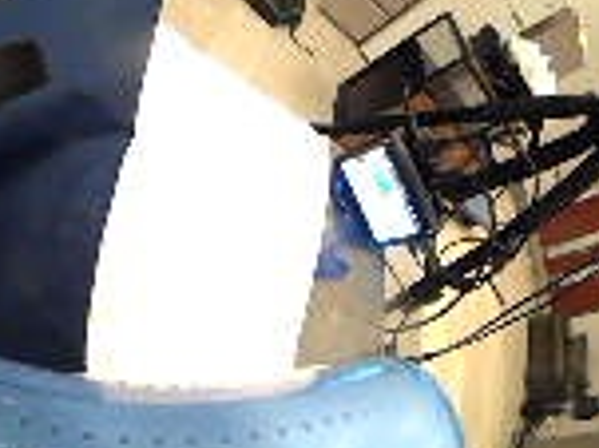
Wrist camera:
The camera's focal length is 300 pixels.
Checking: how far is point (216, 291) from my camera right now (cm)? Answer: Its depth is about 25.0 centimeters.
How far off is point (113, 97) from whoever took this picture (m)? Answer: 0.181 meters from the camera.
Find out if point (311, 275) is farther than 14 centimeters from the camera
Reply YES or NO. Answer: YES
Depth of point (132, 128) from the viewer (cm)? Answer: Depth: 21.0 centimeters.
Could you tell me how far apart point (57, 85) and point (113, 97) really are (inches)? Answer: I'd say 1.8 inches.
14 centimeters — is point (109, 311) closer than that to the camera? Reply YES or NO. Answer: NO
